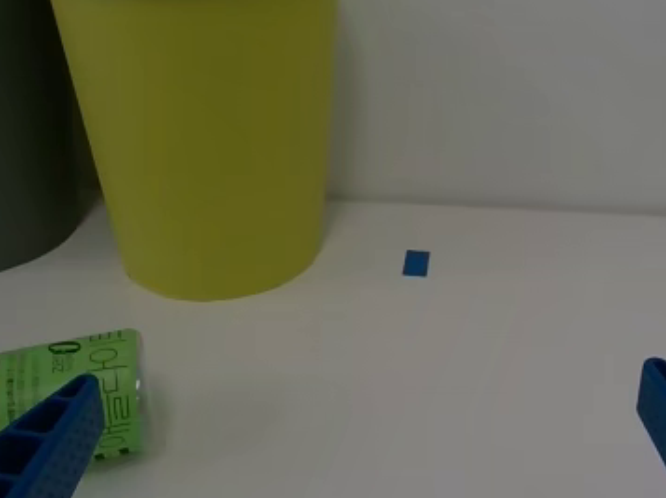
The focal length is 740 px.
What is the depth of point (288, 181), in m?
0.509
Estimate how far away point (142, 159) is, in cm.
47.3
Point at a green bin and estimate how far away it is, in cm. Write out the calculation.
Pixel: (208, 140)
Edges: (85, 122), (331, 116)
Apparent size = √((331 − 85)² + (122 − 116)²) = 246 px
Physical size ≈ 16.8 cm
Distance = focal length × physical size ÷ apparent size = 740 × 16.8 ÷ 246 = 50.5 cm
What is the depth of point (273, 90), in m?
0.464
